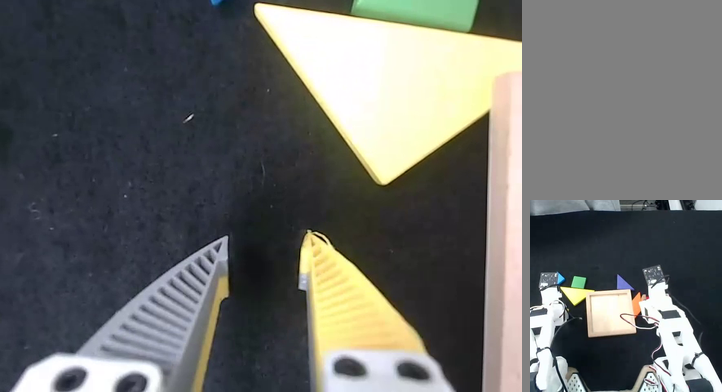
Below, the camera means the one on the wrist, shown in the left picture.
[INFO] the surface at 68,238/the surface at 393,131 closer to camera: The surface at 393,131
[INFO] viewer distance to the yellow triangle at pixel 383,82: 111 mm
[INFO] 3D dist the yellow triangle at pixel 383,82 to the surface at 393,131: 15 mm
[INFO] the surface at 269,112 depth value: 123 mm
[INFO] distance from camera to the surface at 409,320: 127 mm
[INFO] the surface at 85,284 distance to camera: 134 mm
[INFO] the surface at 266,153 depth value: 124 mm
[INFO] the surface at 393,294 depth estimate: 126 mm
